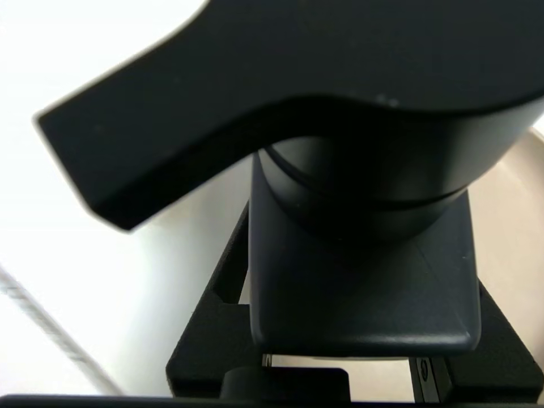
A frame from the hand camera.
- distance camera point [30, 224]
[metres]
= 0.289
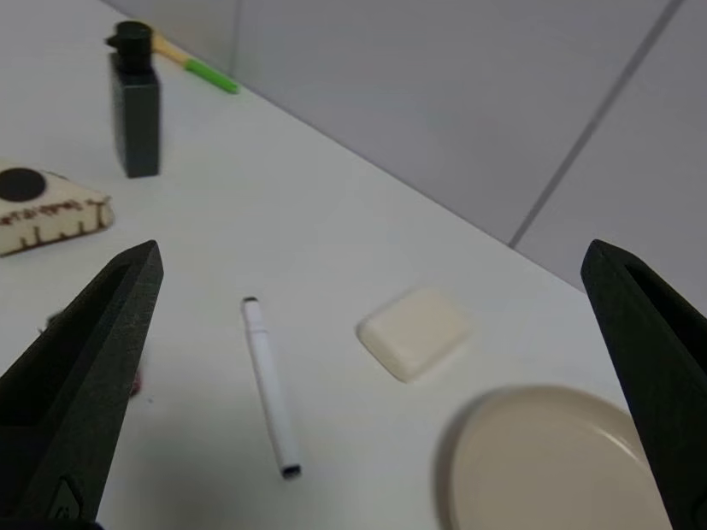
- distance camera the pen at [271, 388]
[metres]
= 0.416
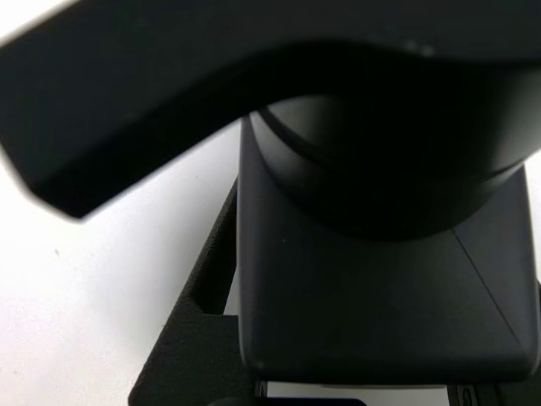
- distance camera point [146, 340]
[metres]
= 0.165
